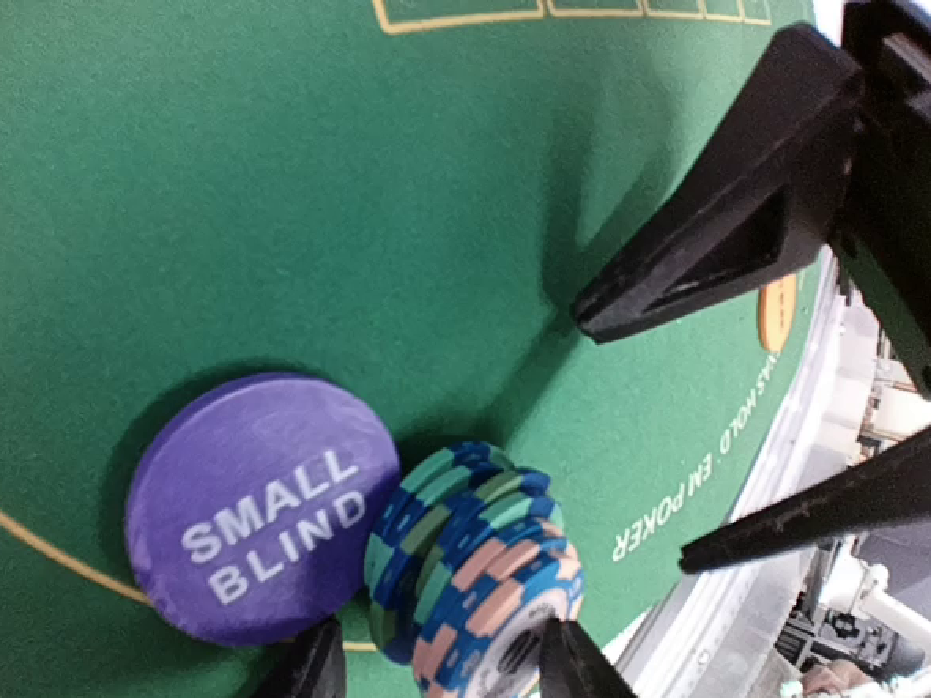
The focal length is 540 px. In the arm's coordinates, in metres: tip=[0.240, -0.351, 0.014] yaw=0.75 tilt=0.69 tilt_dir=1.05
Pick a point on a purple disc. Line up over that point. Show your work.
Purple disc: at (262, 489)
Going straight down, the gripper lands at: (440, 642)
Offset right in the picture ~ -0.026 m
Offset up in the picture ~ 0.038 m
Picture right, in the arm's axes = (cos(yaw), sin(yaw)) = (cos(0.75), sin(0.75)) = (0.732, 0.682)
Picture up, in the arm's axes = (-sin(yaw), cos(yaw)) = (-0.682, 0.732)
Move = offset right * picture right + offset up * picture up = -0.026 * (0.732, 0.682) + 0.038 * (-0.682, 0.732) = (-0.045, 0.010) m
New position = tip + move = (0.240, -0.351) + (-0.045, 0.010) = (0.195, -0.341) m
Length of the move = sqrt((-0.045)**2 + 0.010**2) = 0.046 m
Lined up before the move (within 0.02 m)? 0.046 >= 0.02, so no
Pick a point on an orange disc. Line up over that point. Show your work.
Orange disc: at (777, 303)
Going straight down, the gripper lands at: (440, 642)
Offset right in the picture ~ 0.204 m
Offset up in the picture ~ 0.049 m
Picture right, in the arm's axes = (cos(yaw), sin(yaw)) = (cos(0.75), sin(0.75)) = (0.732, 0.682)
Picture up, in the arm's axes = (-sin(yaw), cos(yaw)) = (-0.682, 0.732)
Move = offset right * picture right + offset up * picture up = 0.204 * (0.732, 0.682) + 0.049 * (-0.682, 0.732) = (0.116, 0.175) m
New position = tip + move = (0.240, -0.351) + (0.116, 0.175) = (0.356, -0.176) m
Length of the move = sqrt(0.116**2 + 0.175**2) = 0.210 m
Lined up before the move (within 0.02 m)? 0.210 >= 0.02, so no
